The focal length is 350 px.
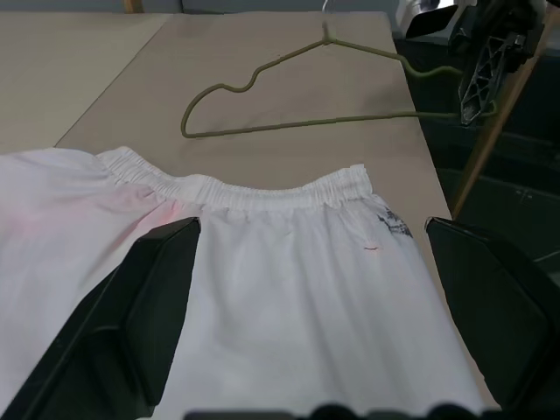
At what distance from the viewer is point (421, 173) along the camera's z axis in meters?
0.31

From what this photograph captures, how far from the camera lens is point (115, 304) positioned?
6.2 cm

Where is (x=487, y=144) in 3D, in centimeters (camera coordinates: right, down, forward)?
(44.8, -14.3, 73.1)

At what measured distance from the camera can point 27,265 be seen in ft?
0.83

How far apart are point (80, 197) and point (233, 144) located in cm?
14.7

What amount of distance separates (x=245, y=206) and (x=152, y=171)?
0.309 ft

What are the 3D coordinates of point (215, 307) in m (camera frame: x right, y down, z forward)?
(-0.041, 0.062, 0.221)

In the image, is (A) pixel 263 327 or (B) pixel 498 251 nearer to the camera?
(B) pixel 498 251

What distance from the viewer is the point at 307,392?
18.2 cm

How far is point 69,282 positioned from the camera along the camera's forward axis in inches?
9.45

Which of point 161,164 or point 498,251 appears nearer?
point 498,251

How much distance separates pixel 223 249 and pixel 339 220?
0.294 feet

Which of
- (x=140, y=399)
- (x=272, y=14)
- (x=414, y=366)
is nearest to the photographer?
(x=140, y=399)

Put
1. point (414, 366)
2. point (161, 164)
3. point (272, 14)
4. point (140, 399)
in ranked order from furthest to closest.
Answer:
point (272, 14) > point (161, 164) > point (414, 366) > point (140, 399)

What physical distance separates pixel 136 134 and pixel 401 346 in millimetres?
325

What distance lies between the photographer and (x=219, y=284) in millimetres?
233

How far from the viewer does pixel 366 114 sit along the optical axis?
38.0 centimetres

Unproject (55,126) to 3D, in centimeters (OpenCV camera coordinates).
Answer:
(-25.3, -9.6, 38.6)

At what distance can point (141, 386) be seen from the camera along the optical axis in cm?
6.7

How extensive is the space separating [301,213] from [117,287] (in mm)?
215

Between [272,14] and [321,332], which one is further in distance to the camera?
[272,14]

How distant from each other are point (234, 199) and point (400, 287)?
5.74 inches

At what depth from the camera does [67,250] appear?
0.855ft
